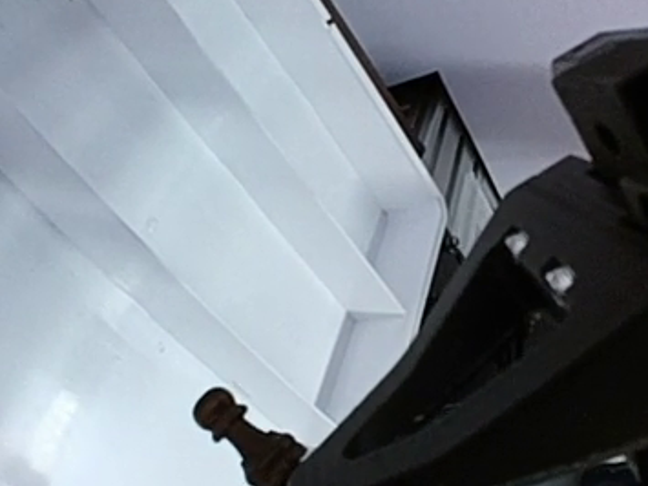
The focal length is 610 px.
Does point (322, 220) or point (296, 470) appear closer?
point (296, 470)

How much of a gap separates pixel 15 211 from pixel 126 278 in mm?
46

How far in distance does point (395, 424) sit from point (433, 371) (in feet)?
0.041

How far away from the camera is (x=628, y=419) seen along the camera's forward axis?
0.074 meters

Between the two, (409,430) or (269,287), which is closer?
(409,430)

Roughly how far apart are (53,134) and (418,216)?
0.726 ft

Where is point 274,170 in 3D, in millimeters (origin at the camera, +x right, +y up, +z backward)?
(-21, 31, -265)

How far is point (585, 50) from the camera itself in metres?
0.103

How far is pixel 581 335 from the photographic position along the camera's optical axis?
0.075 metres

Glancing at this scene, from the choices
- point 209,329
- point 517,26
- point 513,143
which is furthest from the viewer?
point 513,143

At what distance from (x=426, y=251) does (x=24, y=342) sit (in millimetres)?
226

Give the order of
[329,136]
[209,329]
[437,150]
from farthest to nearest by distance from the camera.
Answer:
[437,150]
[329,136]
[209,329]

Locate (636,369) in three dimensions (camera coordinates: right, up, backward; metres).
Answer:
(0.040, -0.016, -0.071)

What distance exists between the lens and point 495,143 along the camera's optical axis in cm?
51.1

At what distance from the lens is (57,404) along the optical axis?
0.608 ft

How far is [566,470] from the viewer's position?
0.263 ft

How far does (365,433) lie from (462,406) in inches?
1.10

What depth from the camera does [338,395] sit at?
295 mm

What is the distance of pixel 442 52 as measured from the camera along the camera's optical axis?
18.04 inches

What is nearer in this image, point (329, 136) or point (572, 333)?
point (572, 333)

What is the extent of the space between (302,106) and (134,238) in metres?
0.159

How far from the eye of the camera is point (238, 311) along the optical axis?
0.260 m

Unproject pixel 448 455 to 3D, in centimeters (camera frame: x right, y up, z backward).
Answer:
(1.8, -3.1, -8.5)
